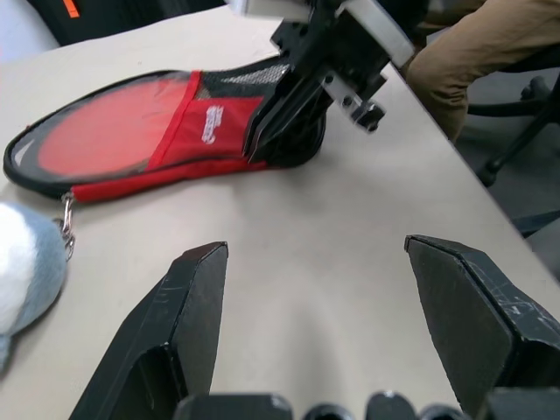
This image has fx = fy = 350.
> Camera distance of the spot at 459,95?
0.873 m.
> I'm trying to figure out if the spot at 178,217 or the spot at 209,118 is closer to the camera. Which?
The spot at 178,217.
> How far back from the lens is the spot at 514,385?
0.063 m.
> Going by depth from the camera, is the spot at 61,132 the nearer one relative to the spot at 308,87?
No.
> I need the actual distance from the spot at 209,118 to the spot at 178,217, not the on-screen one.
0.093 m.
